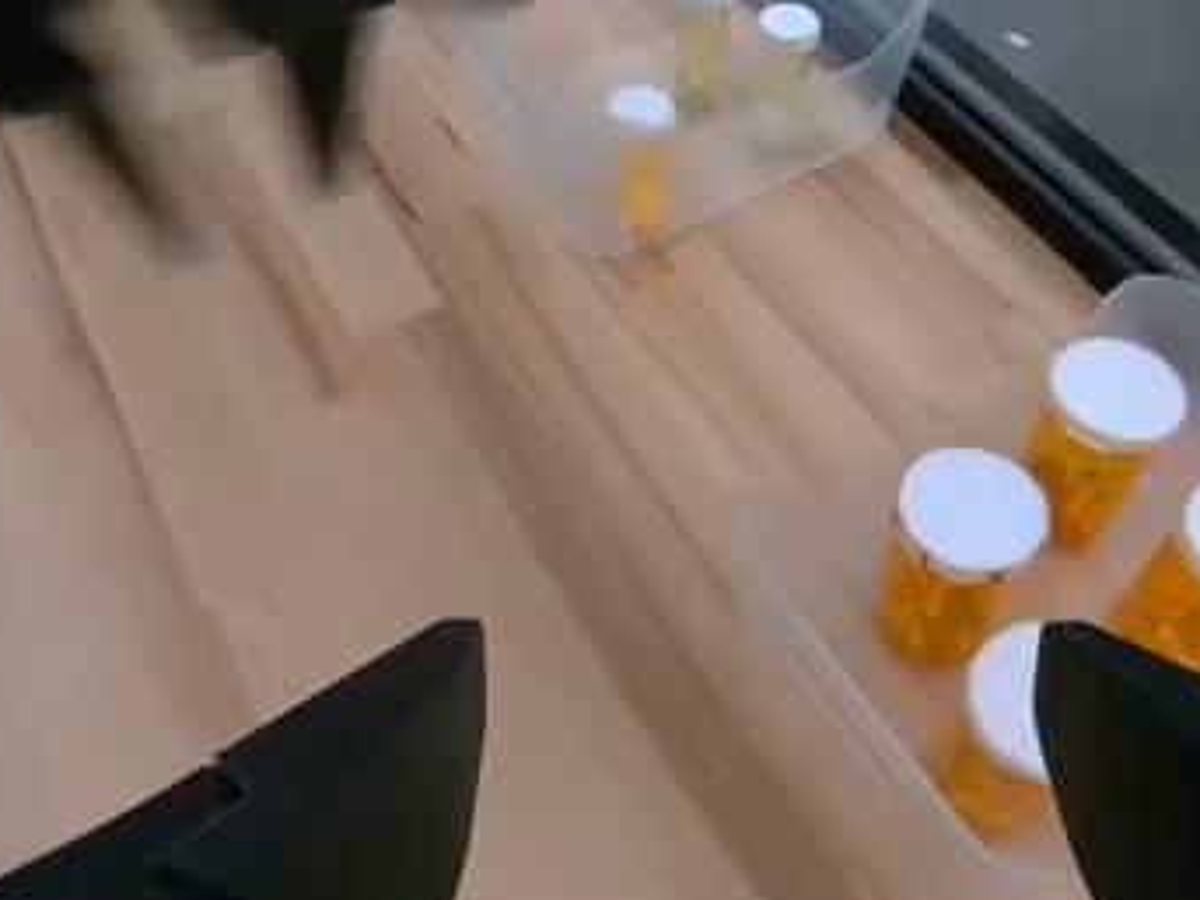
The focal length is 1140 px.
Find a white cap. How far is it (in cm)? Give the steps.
Pixel: (974, 509)
Endpoints: (897, 511), (1047, 511)
Size in the image = 1047 - 897 = 150 px
Real size ≈ 4.5 cm
Distance from the camera = focal length × real size / size in the image = 1140 × 4.5 / 150 = 34.2 cm
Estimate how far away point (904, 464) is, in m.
0.444
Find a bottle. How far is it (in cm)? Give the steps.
Pixel: (641, 106)
Endpoints: (639, 84), (654, 234)
Size in the image = √((654 - 639)² + (234 - 84)²) = 151 px
Real size ≈ 6.5 cm
Distance from the camera = focal length × real size / size in the image = 1140 × 6.5 / 151 = 49.1 cm
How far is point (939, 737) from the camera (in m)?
0.371
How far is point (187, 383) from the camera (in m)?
0.453
